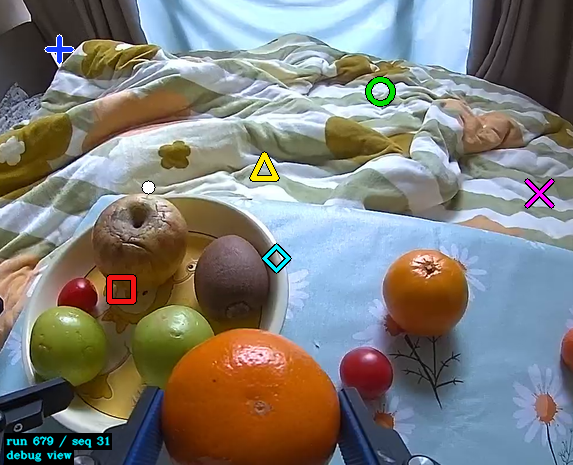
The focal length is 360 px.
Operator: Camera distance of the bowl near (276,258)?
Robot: 23 centimetres
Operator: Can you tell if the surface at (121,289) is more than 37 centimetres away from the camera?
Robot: No
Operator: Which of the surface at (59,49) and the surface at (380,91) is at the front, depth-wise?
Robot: The surface at (380,91)
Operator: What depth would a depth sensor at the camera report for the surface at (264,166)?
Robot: 67 centimetres
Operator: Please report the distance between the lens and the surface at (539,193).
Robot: 62 centimetres
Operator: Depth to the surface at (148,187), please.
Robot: 66 centimetres
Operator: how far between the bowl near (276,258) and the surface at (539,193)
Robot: 68 centimetres
